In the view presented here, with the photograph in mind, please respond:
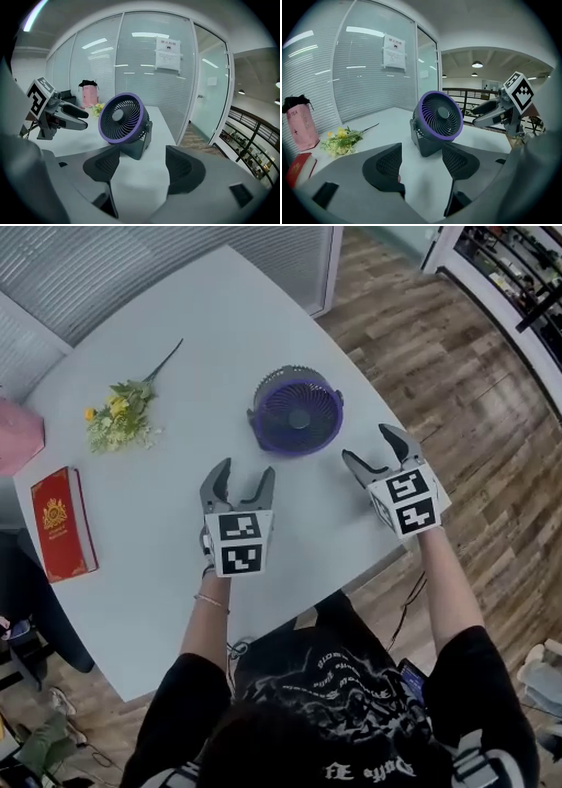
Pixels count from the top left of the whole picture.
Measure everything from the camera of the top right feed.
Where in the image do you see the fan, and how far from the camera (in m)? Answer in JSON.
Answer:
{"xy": [440, 120], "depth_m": 0.174}

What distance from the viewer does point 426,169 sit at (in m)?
0.146

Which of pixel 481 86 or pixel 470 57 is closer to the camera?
pixel 470 57

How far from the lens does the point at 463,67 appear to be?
2361 millimetres

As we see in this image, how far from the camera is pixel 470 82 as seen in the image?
2.547 m

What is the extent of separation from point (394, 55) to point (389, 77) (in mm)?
307

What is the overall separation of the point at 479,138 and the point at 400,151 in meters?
0.318

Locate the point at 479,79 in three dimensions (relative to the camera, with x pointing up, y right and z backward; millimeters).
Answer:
(1502, 2612, -2251)

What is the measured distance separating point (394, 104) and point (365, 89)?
1.275 feet

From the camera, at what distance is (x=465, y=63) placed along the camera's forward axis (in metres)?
2.213

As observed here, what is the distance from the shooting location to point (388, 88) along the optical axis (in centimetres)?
72.2

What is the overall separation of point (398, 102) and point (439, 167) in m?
0.870

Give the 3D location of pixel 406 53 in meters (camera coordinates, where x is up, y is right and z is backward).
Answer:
(0.878, -0.230, -0.789)

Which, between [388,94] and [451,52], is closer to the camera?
[388,94]

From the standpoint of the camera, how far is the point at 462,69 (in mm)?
2416

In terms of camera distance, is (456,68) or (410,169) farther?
(456,68)

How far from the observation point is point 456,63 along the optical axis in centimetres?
237.9

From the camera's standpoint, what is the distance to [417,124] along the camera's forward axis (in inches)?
6.39
